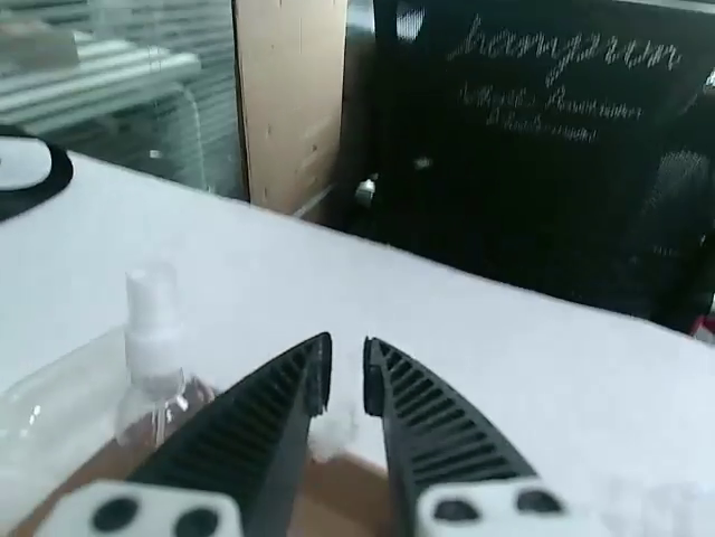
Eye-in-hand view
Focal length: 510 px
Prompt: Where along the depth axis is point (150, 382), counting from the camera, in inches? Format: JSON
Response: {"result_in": 8.5}

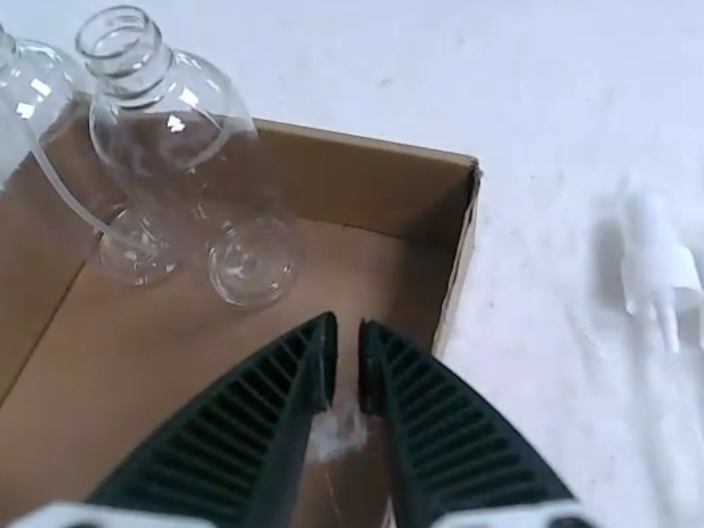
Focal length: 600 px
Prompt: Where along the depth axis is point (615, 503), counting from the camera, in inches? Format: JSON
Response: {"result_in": 7.2}

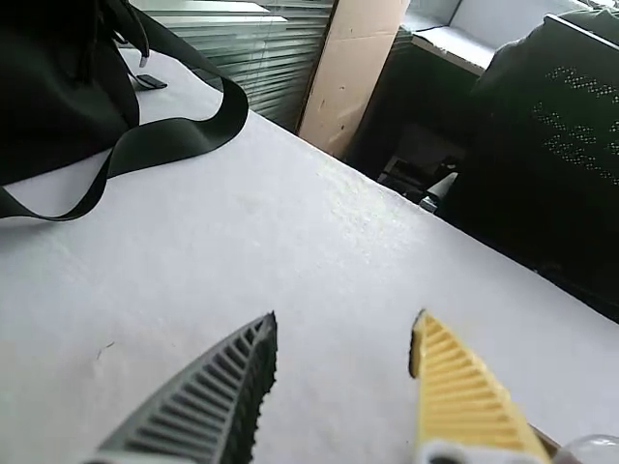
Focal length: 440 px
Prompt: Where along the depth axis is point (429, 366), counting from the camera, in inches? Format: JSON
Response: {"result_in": 4.6}

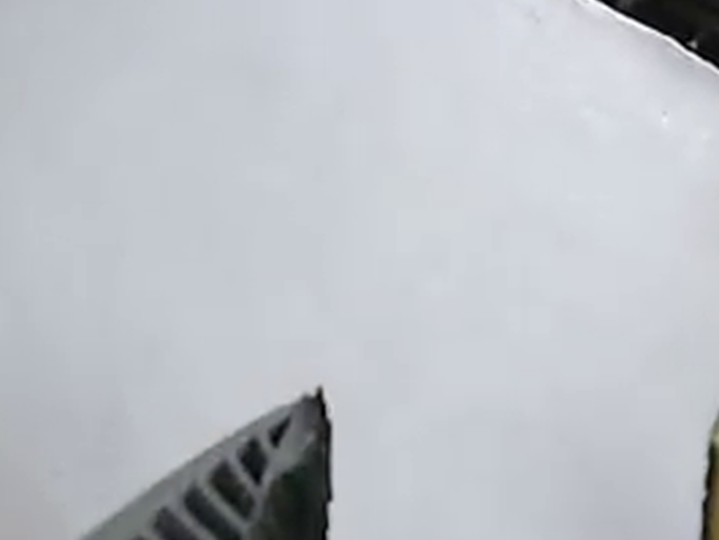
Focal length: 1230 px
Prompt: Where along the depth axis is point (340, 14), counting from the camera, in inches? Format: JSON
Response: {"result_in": 12.8}

